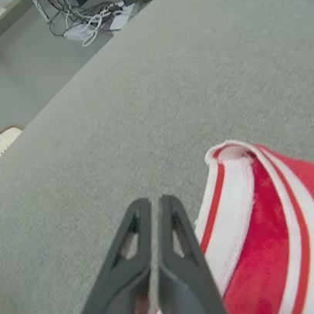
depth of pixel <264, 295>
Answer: about 0.161 m
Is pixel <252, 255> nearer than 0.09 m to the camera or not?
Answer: no
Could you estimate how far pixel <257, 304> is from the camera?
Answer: about 0.157 m
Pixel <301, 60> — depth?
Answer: about 0.293 m
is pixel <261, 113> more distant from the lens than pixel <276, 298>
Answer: yes
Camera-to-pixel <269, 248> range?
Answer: about 0.175 m
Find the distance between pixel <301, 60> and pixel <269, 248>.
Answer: about 0.175 m
